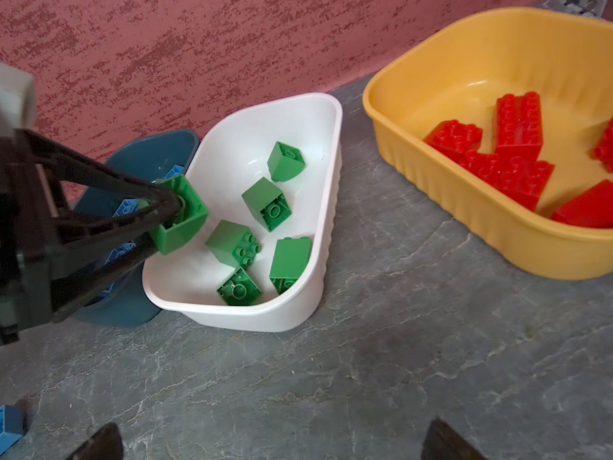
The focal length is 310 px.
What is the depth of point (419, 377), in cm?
21.5
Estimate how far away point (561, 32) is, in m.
0.26
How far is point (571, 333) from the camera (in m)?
0.20
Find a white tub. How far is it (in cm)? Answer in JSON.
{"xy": [299, 120], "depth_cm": 35.1}
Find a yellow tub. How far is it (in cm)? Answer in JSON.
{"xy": [598, 67], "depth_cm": 24.4}
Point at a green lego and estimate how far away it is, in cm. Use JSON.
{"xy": [263, 197], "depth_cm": 31.8}
